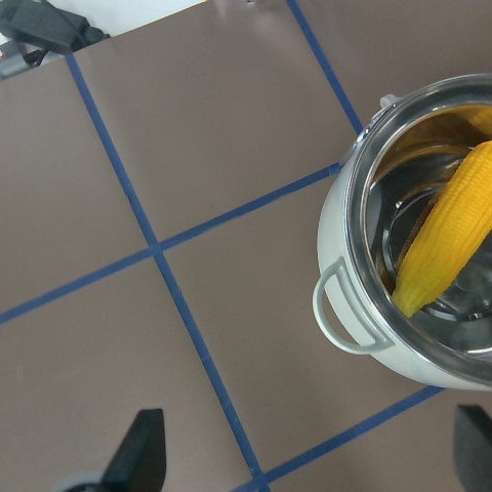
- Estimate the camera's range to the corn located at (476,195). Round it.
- The depth of the corn located at (476,195) is 40 cm.
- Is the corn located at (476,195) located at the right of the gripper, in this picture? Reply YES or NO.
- YES
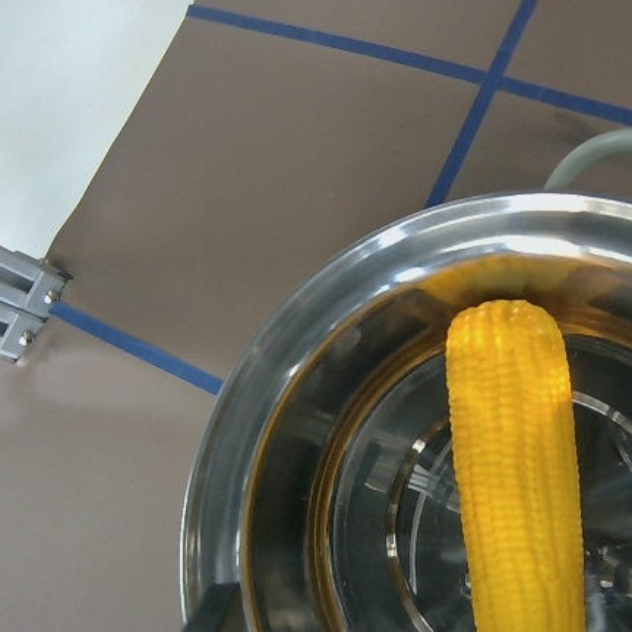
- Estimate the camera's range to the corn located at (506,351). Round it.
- The depth of the corn located at (506,351) is 26 cm.
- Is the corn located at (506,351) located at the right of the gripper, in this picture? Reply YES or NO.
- YES
